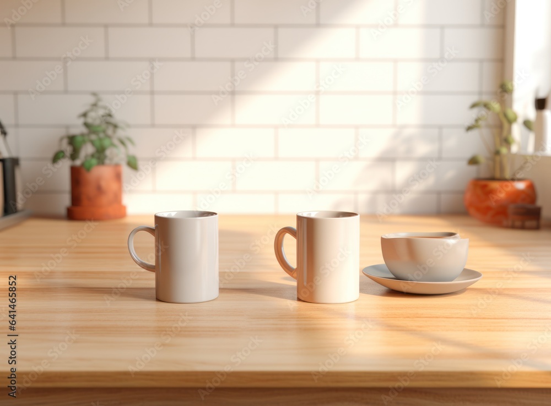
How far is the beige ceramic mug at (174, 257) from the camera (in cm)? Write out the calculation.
Edges: (177, 210), (177, 303)
Physical size ≈ 12.1 cm
Size in the image = 303 - 210 = 93 px
Focal length ≈ 580 px
Depth = focal length × physical size / size in the image = 580 × 12.1 / 93 = 75.5 cm
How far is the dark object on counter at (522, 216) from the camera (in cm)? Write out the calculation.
Edges: (508, 216), (540, 216)
Physical size ≈ 8.8 cm
Size in the image = 540 - 508 = 32 px
Depth = focal length × physical size / size in the image = 580 × 8.8 / 32 = 159.5 cm
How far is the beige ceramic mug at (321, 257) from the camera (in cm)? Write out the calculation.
Edges: (316, 211), (317, 303)
Physical size ≈ 12.0 cm
Size in the image = √((317 - 316)² + (303 - 211)²) = 92 px
Depth = focal length × physical size / size in the image = 580 × 12.0 / 92 = 75.7 cm
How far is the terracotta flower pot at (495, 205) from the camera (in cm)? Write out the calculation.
Edges: (463, 201), (535, 202)
Physical size ≈ 20.5 cm
Size in the image = √((535 - 463)² + (202 - 201)²) = 72 px
Depth = focal length × physical size / size in the image = 580 × 20.5 / 72 = 165.1 cm
